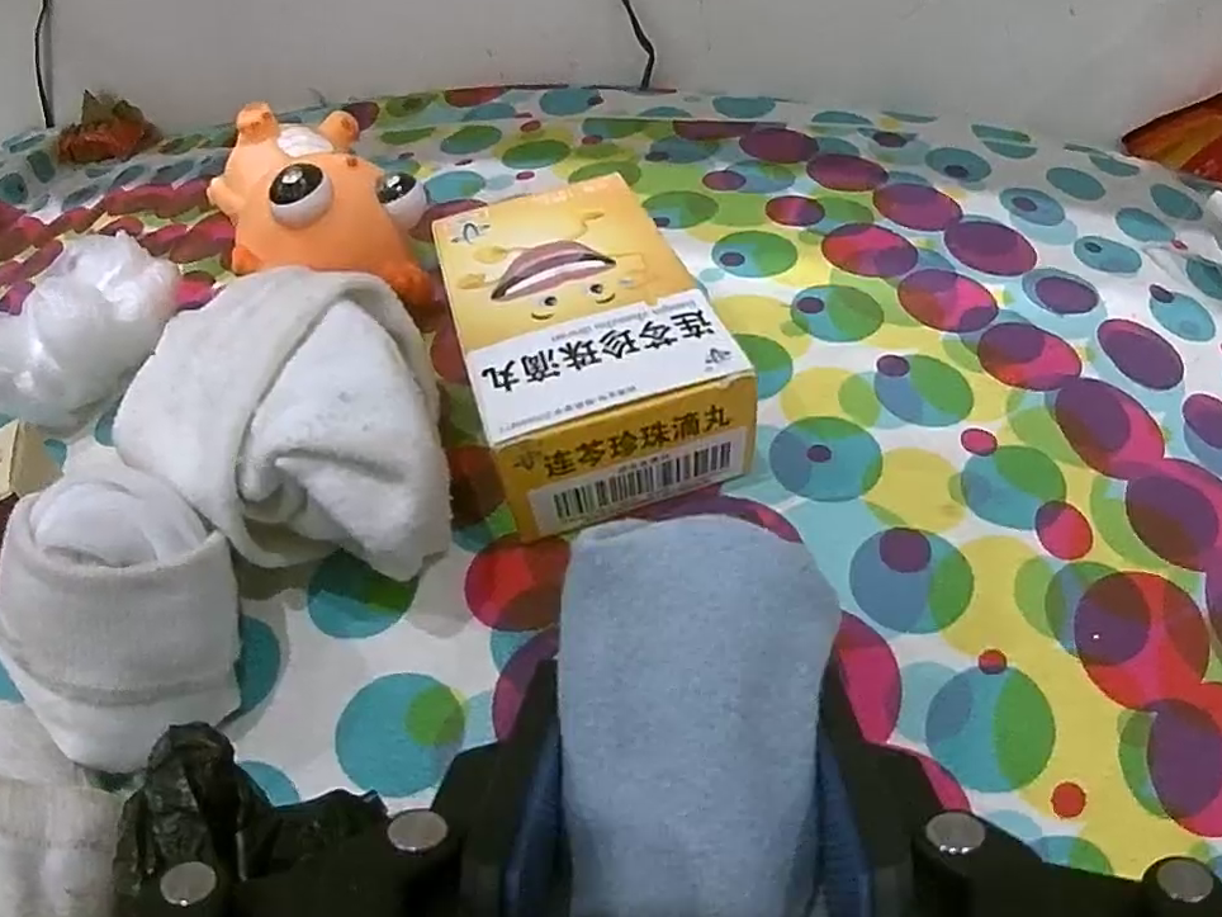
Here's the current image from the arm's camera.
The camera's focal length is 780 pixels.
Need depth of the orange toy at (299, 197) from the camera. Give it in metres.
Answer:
The depth is 0.170m.
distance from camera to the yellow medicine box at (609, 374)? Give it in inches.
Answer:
Roughly 5.6in from the viewpoint.
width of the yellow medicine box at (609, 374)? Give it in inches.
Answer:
Roughly 2.0in.
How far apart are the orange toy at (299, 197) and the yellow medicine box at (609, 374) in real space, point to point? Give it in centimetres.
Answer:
About 10.1cm, straight-line.
